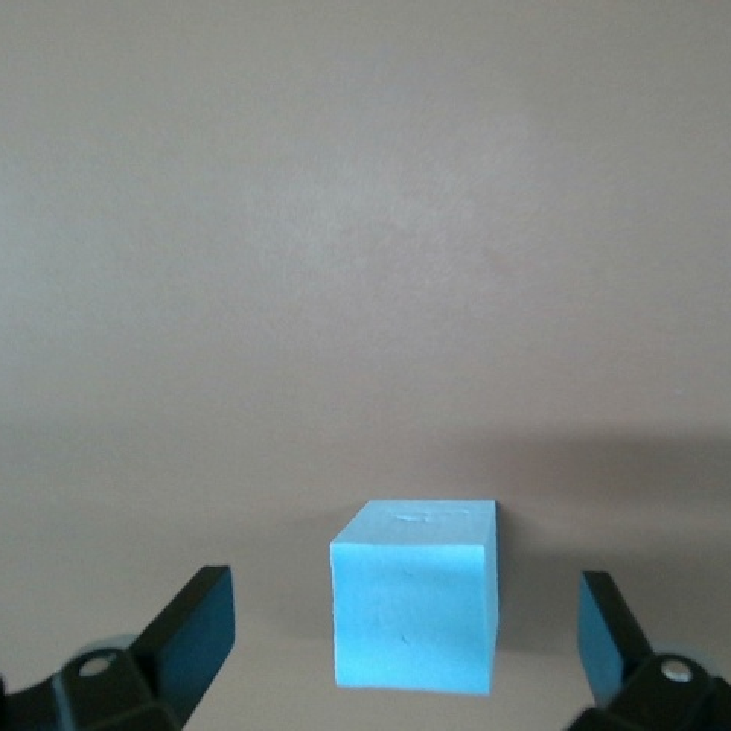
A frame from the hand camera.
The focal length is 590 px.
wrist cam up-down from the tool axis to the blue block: down by 1.1 inches
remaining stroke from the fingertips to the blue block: 1.8 inches
